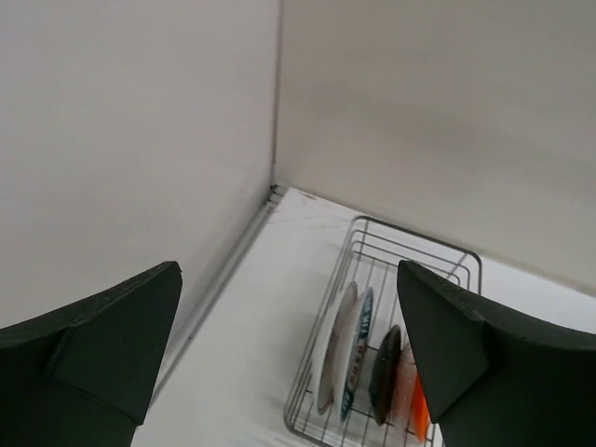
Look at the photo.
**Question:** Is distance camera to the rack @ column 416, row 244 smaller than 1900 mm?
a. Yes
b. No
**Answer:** a

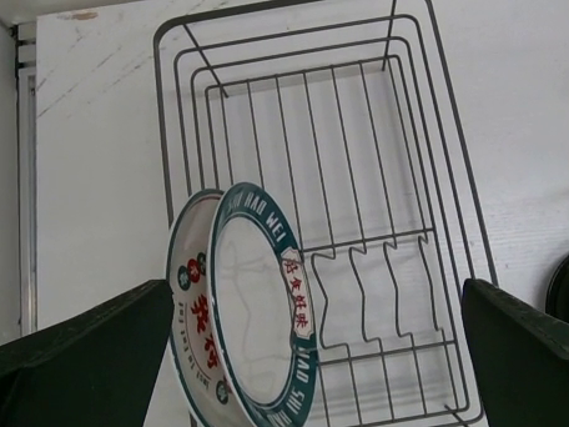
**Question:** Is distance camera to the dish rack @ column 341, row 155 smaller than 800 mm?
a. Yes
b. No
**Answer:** a

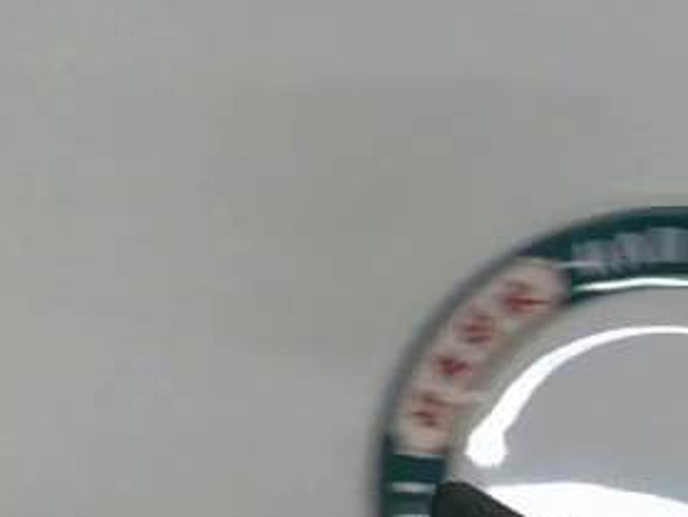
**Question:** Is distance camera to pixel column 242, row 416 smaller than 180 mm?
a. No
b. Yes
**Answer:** a

